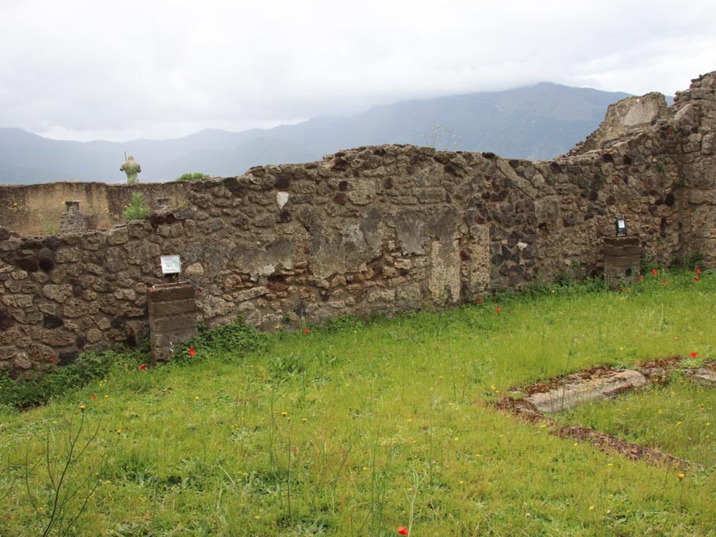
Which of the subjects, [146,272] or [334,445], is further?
[146,272]

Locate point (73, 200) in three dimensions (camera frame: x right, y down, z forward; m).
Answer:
(-7.84, -1.88, 17.10)

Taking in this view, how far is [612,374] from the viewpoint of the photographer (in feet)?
17.2

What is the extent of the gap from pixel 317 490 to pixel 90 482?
1187mm

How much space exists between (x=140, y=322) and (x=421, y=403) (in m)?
3.01

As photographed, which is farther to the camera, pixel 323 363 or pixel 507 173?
pixel 507 173

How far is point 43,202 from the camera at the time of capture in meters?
16.9

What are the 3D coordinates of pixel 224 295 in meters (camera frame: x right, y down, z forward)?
(-1.39, 0.28, 6.42)

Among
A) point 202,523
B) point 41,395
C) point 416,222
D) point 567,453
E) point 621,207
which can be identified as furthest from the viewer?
point 621,207

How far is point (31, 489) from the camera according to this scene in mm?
3177

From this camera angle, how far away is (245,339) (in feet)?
20.5

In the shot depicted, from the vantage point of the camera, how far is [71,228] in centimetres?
1641

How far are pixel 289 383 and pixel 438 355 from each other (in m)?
1.51

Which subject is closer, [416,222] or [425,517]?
[425,517]

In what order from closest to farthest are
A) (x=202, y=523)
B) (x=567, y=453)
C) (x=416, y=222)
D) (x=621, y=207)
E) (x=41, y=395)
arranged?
(x=202, y=523) → (x=567, y=453) → (x=41, y=395) → (x=416, y=222) → (x=621, y=207)

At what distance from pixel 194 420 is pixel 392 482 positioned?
5.44 feet

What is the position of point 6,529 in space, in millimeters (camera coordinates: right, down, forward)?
(-1536, 1142, 2729)

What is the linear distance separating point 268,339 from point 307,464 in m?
3.04

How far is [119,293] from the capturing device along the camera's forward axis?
5.93m

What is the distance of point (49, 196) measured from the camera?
16968mm

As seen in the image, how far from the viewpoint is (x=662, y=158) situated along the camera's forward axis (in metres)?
9.70

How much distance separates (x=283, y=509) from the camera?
2.99m

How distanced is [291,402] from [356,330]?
2306mm
